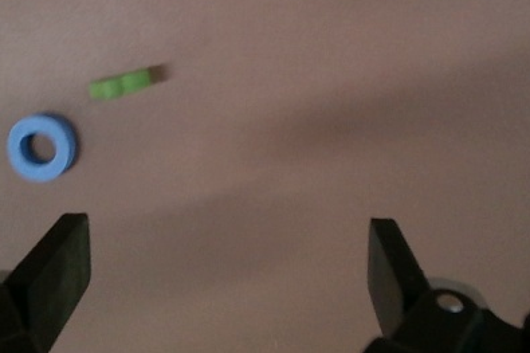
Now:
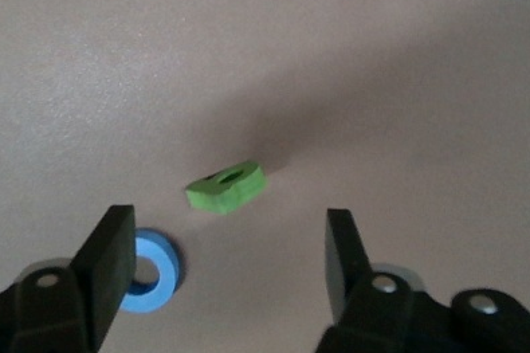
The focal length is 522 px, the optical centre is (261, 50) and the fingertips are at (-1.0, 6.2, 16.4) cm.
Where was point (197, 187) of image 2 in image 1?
[97, 81]
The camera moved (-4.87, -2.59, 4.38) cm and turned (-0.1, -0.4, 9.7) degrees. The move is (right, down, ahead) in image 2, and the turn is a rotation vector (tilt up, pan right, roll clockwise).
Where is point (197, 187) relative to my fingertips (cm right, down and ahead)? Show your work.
Same point in image 1: (97, 81)
Lens distortion: small
With the camera's turn undone = (97, 81) rotated by (0.1, 0.4, -9.7) degrees = (108, 107)
Disparity in x = 108 - 197 = -89 px
Pixels from centre = 108 - 261 = -153 px
Depth = (focal length * move right - pixels from centre * move ahead) / disparity = (522 * (-4.87) - (-153) * 4.38) / (-89) = (-2542.14 - (-670.14)) / (-89) = -1872 / (-89) = 21.0 cm
Right of the camera = (x - centre x) * depth / focal length = (197 - 261) * 21.0 / 522 = -2.6 cm
Down from the camera = (y - centre y) * depth / focal length = (187 - 50) * 21.0 / 522 = 5.5 cm
From the fingertips = (right, down, depth) - fingertips = (-2.6, 5.5, 21.0) - (-1.0, 6.2, 16.4) = (-1.6, -0.7, 4.6) cm
Between the fingers? no
